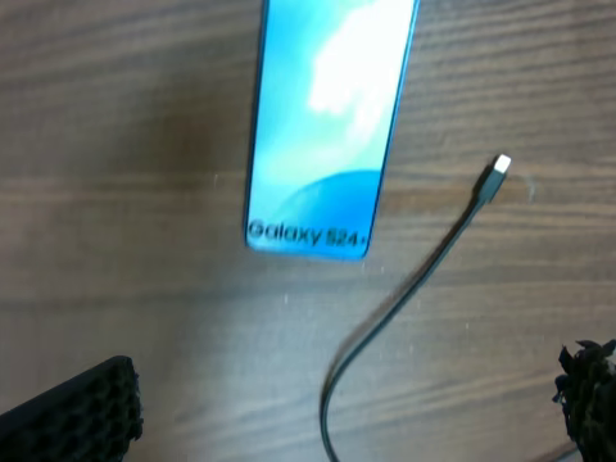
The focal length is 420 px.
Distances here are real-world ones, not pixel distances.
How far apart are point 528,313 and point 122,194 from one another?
10.90 inches

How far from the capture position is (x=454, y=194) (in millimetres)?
252

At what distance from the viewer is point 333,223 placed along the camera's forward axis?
24.5 cm

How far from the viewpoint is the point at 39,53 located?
0.214m

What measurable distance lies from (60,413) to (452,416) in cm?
31.1

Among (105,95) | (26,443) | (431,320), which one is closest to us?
(26,443)

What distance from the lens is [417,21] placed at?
21.7 centimetres

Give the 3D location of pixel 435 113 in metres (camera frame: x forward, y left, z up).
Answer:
(0.234, -0.073, 0.067)

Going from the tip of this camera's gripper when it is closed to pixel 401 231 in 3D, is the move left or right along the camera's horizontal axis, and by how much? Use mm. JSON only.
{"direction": "right", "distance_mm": 52}

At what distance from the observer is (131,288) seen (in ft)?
0.857

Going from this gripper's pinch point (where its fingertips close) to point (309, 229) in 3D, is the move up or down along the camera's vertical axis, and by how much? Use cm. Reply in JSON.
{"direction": "up", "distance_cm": 3.5}

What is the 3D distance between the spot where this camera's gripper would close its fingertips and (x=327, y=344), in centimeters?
19.5

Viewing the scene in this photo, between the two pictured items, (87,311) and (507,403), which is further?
(507,403)

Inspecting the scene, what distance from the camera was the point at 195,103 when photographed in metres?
0.226

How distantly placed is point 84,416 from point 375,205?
0.623ft

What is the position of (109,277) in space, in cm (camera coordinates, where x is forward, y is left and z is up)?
(25.8, 11.8, -2.8)

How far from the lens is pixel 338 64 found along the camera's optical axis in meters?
0.215

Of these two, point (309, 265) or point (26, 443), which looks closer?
point (26, 443)

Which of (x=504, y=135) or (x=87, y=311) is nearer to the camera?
(x=504, y=135)

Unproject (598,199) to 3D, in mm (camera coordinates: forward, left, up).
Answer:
(259, -191, 21)

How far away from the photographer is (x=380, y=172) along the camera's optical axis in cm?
23.6

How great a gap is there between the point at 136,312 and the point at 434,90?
8.77 inches

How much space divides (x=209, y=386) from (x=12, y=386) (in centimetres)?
12.4

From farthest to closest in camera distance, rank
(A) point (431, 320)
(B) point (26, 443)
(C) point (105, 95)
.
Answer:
(A) point (431, 320) > (C) point (105, 95) > (B) point (26, 443)

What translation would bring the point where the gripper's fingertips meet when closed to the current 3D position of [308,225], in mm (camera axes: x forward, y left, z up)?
(150, 6, 37)

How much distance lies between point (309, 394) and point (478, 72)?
238 millimetres

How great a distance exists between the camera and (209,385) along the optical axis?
29.1 cm
